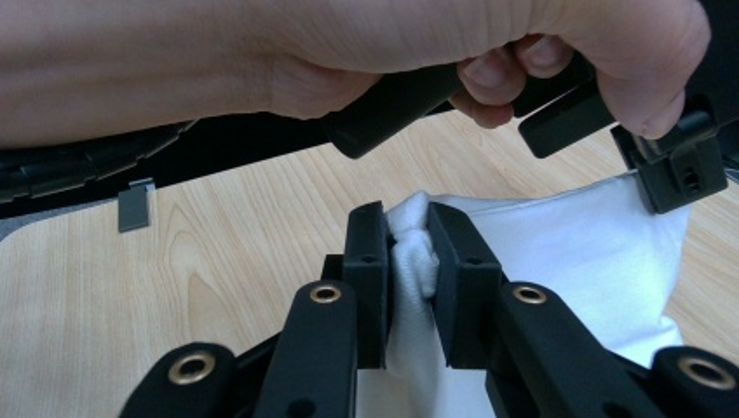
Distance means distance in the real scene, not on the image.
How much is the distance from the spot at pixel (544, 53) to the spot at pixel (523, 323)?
Approx. 0.059 m

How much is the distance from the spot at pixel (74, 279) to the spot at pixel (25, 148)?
Approx. 0.238 m

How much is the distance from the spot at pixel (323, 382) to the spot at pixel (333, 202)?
Approx. 0.255 m

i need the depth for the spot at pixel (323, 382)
Approx. 0.063 m

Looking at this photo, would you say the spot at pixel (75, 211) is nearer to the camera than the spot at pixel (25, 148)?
No

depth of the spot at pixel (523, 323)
Approx. 0.078 m

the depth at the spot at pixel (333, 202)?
Approx. 0.315 m

